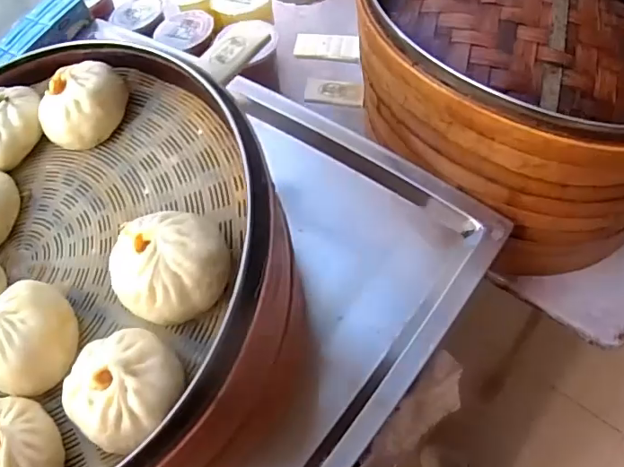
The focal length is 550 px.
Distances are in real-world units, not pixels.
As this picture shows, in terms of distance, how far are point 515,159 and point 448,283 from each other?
138 millimetres

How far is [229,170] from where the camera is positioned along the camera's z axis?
0.413 meters

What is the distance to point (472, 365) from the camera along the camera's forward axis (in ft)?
4.397

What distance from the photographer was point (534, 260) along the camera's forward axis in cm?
62.9

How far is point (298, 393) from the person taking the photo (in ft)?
1.684

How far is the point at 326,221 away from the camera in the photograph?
0.565 metres

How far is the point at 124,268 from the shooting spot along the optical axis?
0.345 metres

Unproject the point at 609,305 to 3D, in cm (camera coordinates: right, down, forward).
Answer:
(36.8, 7.7, 60.6)

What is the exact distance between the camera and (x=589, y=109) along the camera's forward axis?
449mm

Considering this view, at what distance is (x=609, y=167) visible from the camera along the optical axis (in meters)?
0.432

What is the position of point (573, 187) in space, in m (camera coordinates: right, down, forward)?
(0.241, -0.050, 0.470)

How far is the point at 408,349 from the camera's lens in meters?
0.487

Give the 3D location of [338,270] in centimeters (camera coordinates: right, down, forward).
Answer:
(2.6, 3.6, 54.4)
